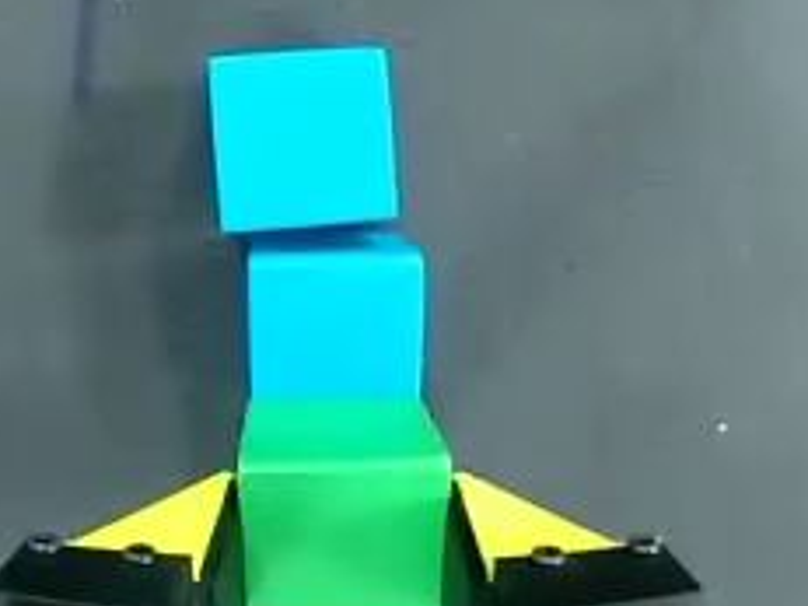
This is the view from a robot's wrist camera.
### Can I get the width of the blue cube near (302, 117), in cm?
approx. 3.0 cm

